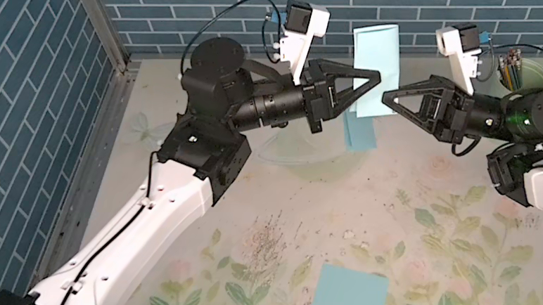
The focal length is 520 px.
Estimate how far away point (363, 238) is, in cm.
94.1
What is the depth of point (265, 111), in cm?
60.3
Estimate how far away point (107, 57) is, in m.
1.226
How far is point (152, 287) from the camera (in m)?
0.884
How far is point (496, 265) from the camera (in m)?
0.910
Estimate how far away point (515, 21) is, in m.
1.186
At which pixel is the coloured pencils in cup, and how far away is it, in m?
(508, 65), 0.981 m
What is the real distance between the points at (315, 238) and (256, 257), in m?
0.110
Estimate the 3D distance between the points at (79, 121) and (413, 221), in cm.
73.0
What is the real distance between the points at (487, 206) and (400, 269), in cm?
21.4
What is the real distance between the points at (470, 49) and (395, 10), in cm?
53.0
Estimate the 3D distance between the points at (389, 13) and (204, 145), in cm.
69.5
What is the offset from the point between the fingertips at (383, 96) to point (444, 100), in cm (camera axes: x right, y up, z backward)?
7.7, -0.5, 0.7
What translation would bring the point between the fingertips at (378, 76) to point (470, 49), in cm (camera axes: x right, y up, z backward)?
11.6, 3.5, -0.6
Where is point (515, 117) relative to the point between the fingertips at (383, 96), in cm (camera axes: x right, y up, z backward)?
16.1, -2.6, 2.8
